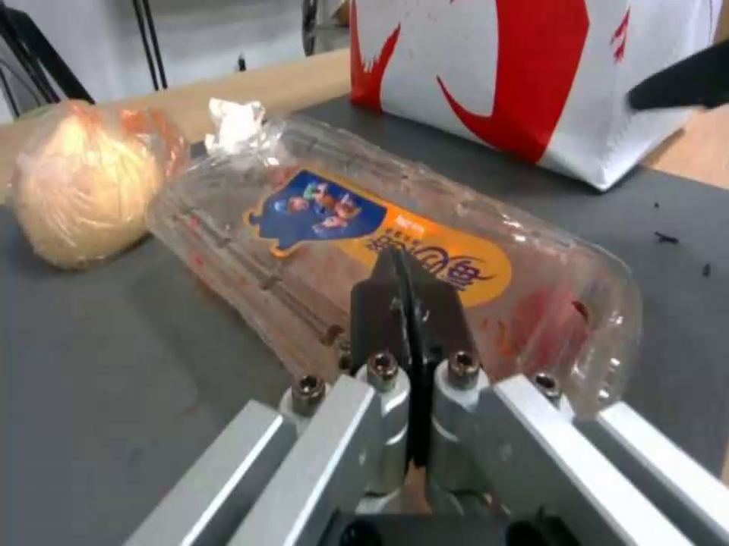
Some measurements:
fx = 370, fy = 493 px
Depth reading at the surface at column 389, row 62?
Roughly 34.0 cm

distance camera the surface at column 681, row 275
Roughly 18.6 cm

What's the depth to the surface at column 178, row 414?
Roughly 14.1 cm

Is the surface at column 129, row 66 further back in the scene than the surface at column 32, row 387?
Yes

